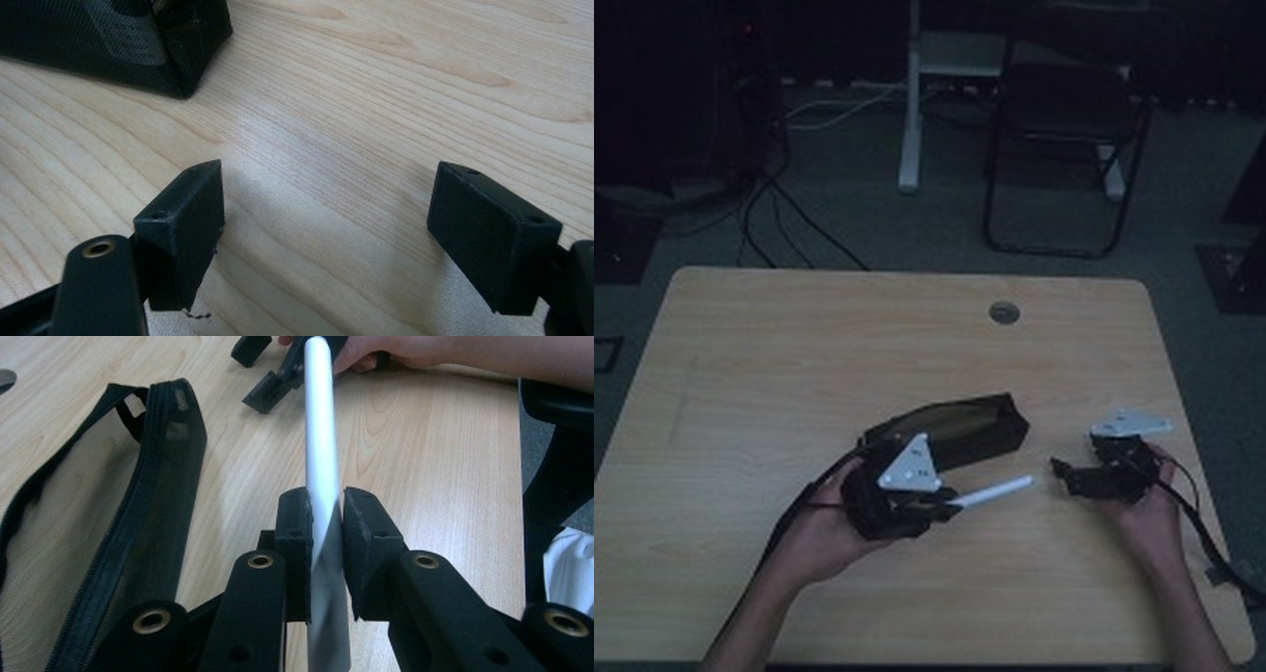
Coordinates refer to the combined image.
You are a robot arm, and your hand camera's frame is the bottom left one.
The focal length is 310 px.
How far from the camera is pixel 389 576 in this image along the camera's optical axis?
7.8 centimetres

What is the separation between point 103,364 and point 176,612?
1.207 ft

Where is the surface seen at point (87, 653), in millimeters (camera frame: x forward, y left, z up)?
(127, 88, -63)

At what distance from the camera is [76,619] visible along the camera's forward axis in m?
0.129

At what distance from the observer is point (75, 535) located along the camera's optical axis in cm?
22.6

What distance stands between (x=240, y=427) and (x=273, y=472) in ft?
0.199

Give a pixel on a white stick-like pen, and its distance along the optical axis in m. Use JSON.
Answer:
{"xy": [323, 447], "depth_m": 0.109}

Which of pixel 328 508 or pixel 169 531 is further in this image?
pixel 169 531

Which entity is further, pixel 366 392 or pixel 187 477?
pixel 366 392

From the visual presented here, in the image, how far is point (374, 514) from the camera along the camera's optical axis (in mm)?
87

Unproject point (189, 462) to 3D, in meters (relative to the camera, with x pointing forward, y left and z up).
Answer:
(0.214, 0.076, 0.029)

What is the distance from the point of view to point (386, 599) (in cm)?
8.1

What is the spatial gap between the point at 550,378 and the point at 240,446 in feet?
0.933

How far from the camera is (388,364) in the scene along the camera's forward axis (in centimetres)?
31.8

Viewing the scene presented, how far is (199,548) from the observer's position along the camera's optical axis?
0.219 meters

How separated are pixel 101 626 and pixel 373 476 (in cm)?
20.3

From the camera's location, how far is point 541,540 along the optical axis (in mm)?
300

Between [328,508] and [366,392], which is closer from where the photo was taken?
[328,508]
